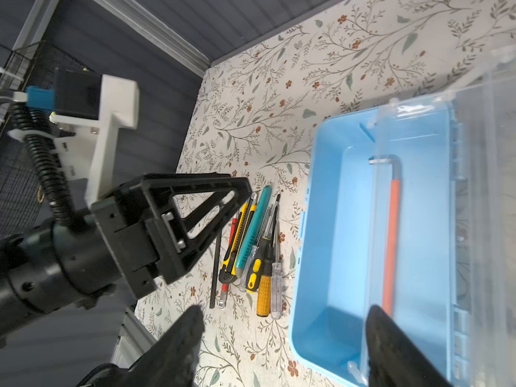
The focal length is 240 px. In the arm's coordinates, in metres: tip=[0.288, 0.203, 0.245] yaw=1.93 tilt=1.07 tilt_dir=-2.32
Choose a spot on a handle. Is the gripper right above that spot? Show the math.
Handle: at (389, 264)
Where the gripper would land: (420, 307)
Gap right in the picture ≈ -0.022 m
Gap up in the picture ≈ 0.042 m
Picture right, in the arm's axes = (cos(yaw), sin(yaw)) = (cos(1.93), sin(1.93)) = (-0.352, 0.936)
Picture up, in the arm's axes = (-sin(yaw), cos(yaw)) = (-0.936, -0.352)
Move = gap right × picture right + gap up × picture up = -0.022 × (-0.352, 0.936) + 0.042 × (-0.936, -0.352) = (-0.032, -0.035) m
Goal = tip + move = (0.288, 0.203) + (-0.032, -0.035) = (0.256, 0.168) m
Distance to move = √((-0.032)² + (-0.035)²) = 0.047 m
Lined up (within 0.02 m)? 0.047 ≥ 0.02, so no
